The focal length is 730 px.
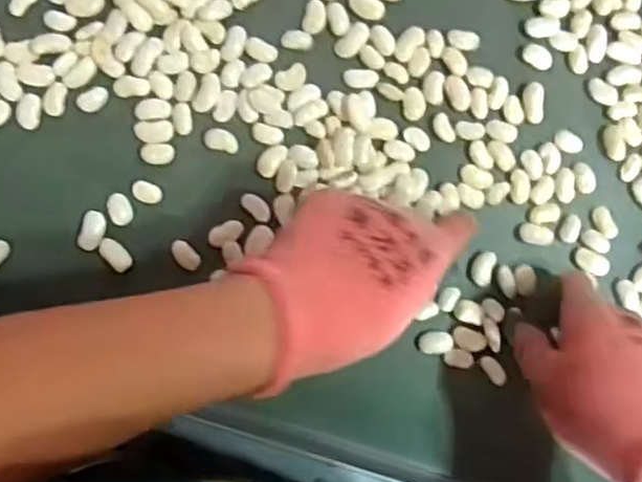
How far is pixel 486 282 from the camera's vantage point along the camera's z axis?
47.6 centimetres

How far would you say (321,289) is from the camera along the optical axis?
362mm

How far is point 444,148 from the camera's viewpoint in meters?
0.473

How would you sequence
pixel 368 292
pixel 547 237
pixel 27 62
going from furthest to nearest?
pixel 547 237, pixel 27 62, pixel 368 292

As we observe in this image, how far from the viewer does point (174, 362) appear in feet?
1.098

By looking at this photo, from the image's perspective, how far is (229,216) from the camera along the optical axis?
45.5 cm

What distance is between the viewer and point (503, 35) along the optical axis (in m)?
0.476

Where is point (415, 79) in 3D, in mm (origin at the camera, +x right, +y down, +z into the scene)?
(59, -104, 470)

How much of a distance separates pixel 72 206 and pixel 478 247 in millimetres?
256

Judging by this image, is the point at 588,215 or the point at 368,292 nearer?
the point at 368,292

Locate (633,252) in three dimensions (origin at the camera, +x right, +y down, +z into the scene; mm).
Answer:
(202, 6, 495)

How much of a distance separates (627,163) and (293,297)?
0.866ft

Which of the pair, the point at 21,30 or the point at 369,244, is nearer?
the point at 369,244

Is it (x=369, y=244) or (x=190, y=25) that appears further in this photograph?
(x=190, y=25)

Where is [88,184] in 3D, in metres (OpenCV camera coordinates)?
(-0.145, -0.035, 0.444)

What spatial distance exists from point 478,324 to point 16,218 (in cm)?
29.5

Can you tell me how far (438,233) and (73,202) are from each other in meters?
0.220

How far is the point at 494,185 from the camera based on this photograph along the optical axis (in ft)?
1.564

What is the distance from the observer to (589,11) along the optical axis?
1.587 ft

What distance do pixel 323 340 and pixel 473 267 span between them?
15.4 centimetres

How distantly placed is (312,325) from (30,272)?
192mm

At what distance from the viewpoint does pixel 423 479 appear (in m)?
0.468

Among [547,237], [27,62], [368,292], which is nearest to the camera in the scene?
[368,292]
